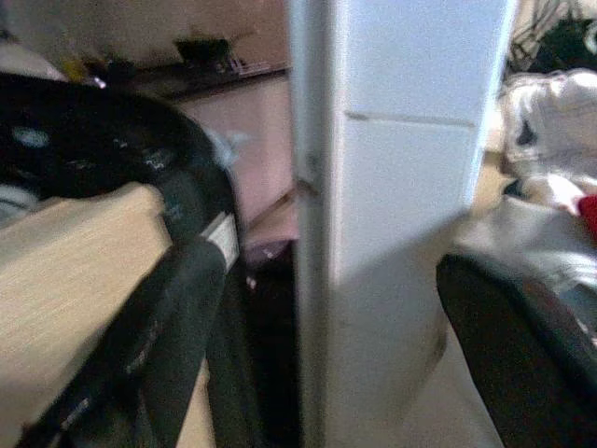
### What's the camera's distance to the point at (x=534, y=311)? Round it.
about 7 centimetres

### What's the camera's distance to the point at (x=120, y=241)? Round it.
about 24 centimetres

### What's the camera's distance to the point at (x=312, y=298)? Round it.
about 50 centimetres

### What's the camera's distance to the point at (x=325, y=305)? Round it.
about 50 centimetres

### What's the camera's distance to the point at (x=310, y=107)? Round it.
about 37 centimetres

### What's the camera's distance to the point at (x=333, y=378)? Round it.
about 58 centimetres

